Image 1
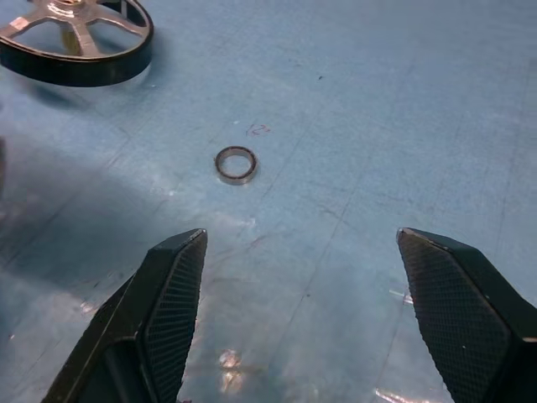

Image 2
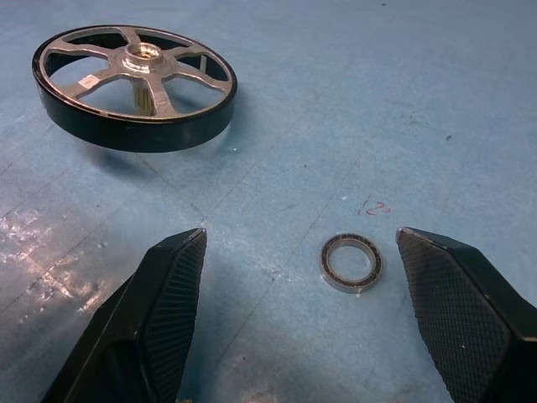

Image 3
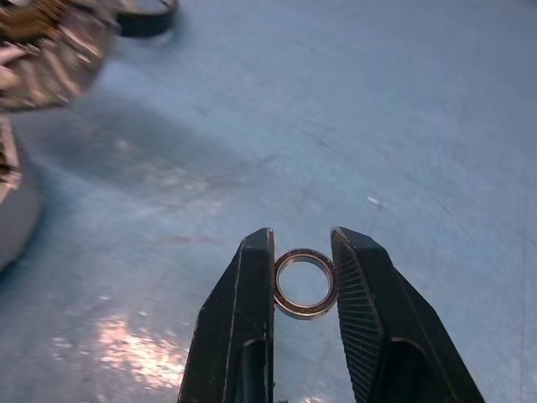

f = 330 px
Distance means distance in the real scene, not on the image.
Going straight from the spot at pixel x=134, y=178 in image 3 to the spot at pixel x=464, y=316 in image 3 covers 17.0 centimeters.
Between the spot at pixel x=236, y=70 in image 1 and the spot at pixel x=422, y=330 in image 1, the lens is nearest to the spot at pixel x=422, y=330 in image 1.
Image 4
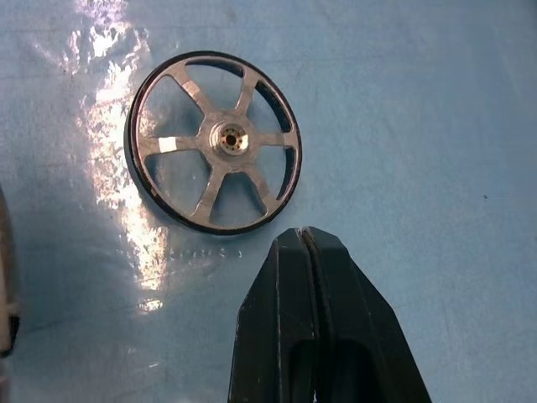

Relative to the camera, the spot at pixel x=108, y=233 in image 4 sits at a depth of 14.6 centimeters.
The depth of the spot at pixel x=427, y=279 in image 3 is 16.1 centimeters.
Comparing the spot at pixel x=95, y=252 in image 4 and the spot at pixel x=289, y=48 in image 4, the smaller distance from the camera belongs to the spot at pixel x=95, y=252 in image 4.
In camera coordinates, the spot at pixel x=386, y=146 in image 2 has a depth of 15.8 centimeters.
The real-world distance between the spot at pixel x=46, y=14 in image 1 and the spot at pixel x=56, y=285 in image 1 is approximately 13.6 centimeters.
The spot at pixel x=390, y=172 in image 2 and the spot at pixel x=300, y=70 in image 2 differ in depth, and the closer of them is the spot at pixel x=390, y=172 in image 2.
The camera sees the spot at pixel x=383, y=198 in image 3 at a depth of 18.2 centimeters.
